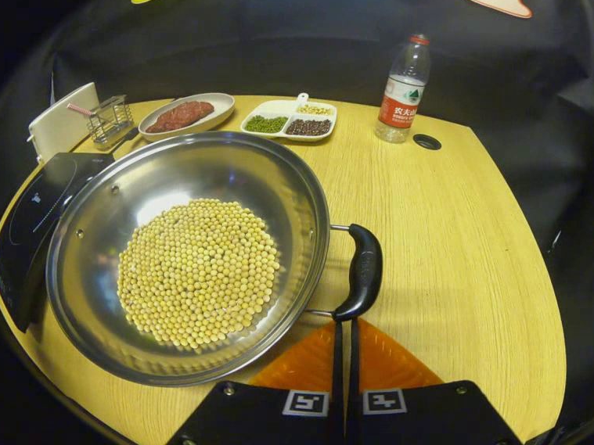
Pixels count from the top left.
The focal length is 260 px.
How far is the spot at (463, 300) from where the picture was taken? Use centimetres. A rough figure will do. 19 centimetres
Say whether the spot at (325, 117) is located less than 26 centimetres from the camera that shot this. no
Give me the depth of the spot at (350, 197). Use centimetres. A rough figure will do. 30 centimetres
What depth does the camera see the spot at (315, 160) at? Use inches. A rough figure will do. 14 inches
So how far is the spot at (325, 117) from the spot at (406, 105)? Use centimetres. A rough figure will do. 15 centimetres
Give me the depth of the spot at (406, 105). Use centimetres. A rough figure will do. 32 centimetres
